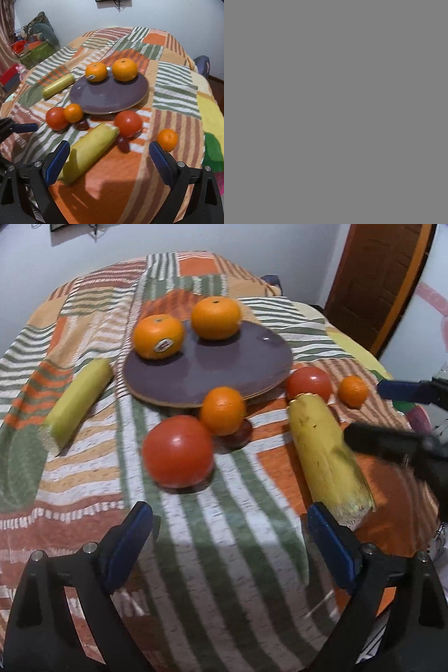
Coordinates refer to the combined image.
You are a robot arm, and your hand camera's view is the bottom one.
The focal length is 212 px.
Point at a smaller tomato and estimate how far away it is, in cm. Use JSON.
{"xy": [309, 384], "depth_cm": 17.4}
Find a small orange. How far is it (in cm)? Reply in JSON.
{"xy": [223, 410], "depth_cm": 13.7}
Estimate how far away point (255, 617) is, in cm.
8.7
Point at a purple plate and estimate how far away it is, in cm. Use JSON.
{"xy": [230, 372], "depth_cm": 22.0}
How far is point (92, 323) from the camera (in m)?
0.284
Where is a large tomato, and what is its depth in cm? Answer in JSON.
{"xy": [177, 451], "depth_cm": 12.1}
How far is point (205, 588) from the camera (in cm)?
9.7
